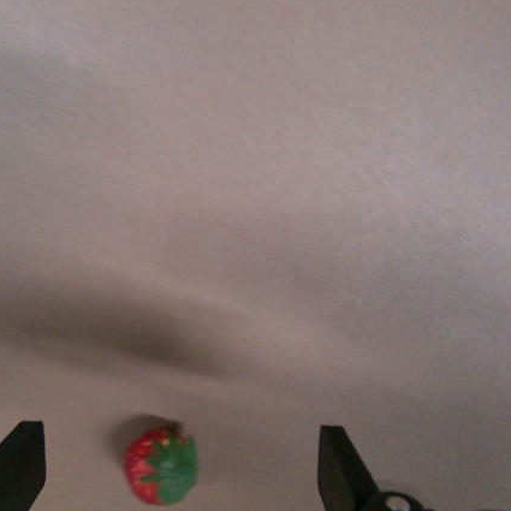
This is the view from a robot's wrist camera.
[request] Before the grasp: does the strawberry fit within a 5 cm grip aperture? Answer in JSON.
[reply] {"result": true}
[request] depth of the strawberry
I need it in cm. Answer in JSON.
[reply] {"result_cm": 20.5}
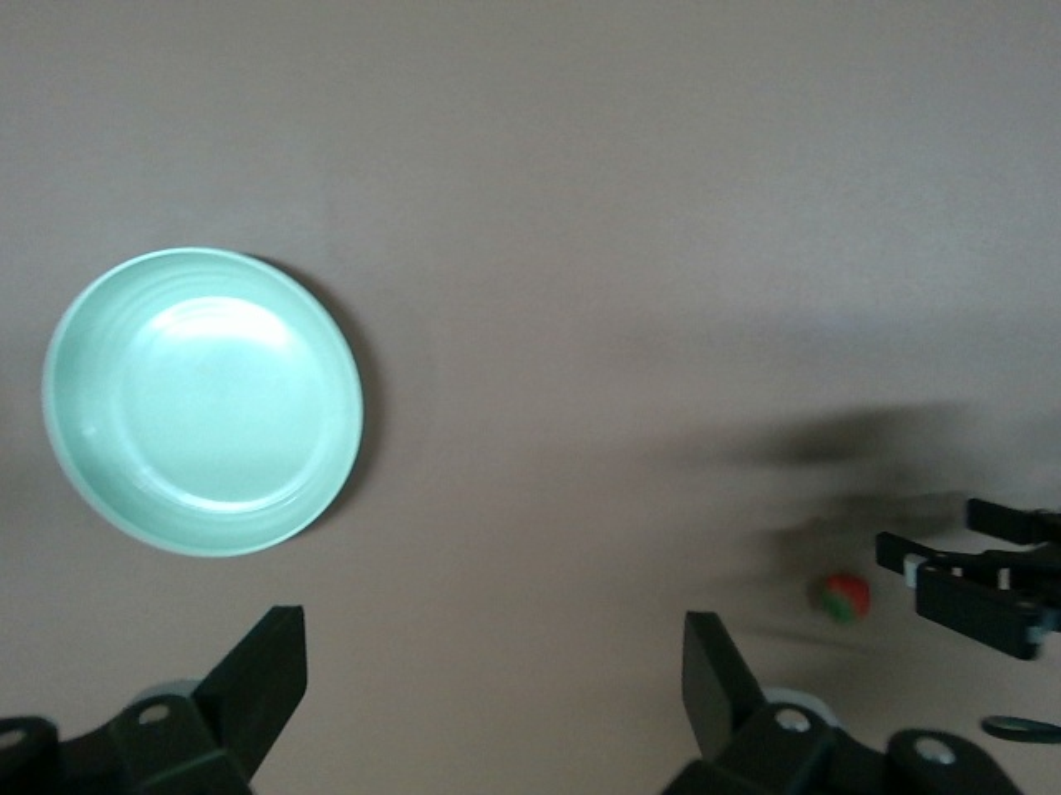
[request] Before the grasp: does the mint-green plate fit within a 10 cm grip aperture? Answer in JSON.
[reply] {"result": false}
[request] depth of the mint-green plate
I need it in cm. Answer in JSON.
[reply] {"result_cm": 42.5}
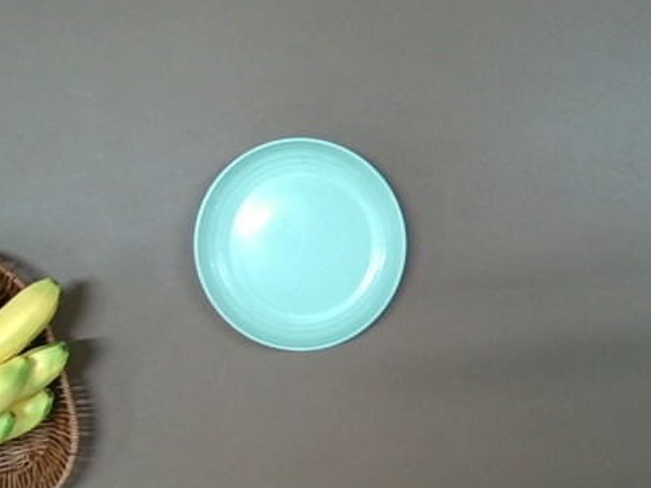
[request] depth of the brown wicker basket
I need it in cm. Answer in JSON.
[reply] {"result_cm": 64.5}
